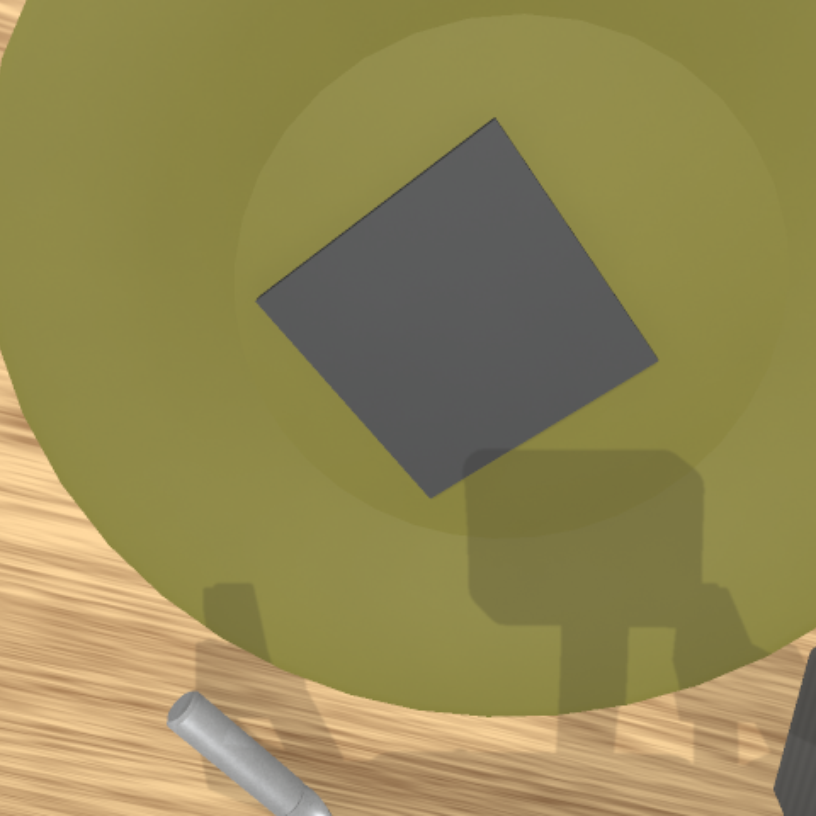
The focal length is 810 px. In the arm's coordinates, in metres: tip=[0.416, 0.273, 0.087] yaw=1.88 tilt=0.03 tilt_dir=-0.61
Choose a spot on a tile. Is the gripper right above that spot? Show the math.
Tile: at (459, 315)
Going straight down, the gripper lands at: (409, 353)
Offset right in the image ≈ 0.011 m
Offset up in the image ≈ 0.009 m
Image right, in the arm's axes = (cos(yaw), sin(yaw)) = (cos(1.88), sin(1.88)) = (-0.304, 0.953)
Image up, in the arm's axes = (-sin(yaw), cos(yaw)) = (-0.953, -0.304)
Move = offset right * image right + offset up * image up = 0.011 * (-0.304, 0.953) + 0.009 * (-0.953, -0.304) = (-0.012, 0.008) m
Target = tip + move = (0.416, 0.273) + (-0.012, 0.008) = (0.404, 0.281) m
Length of the move = sqrt((-0.012)^2 + 0.008^2) = 0.014 m
Lined up (within 0.02 m)? 0.014 < 0.02, so yes
